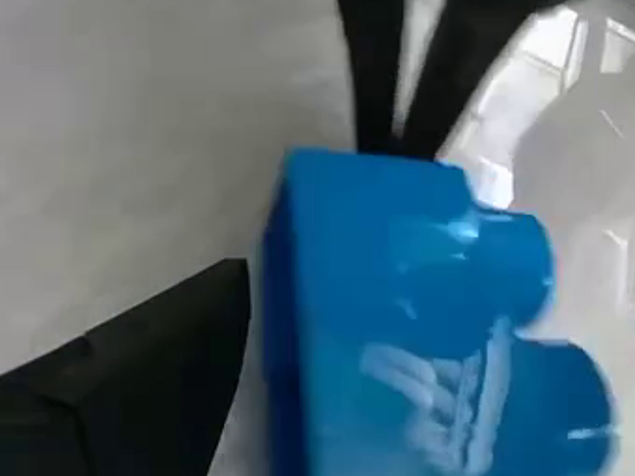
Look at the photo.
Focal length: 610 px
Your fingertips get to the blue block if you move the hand 0.3 inches to the left, 0.4 inches down and 0.5 inches back.
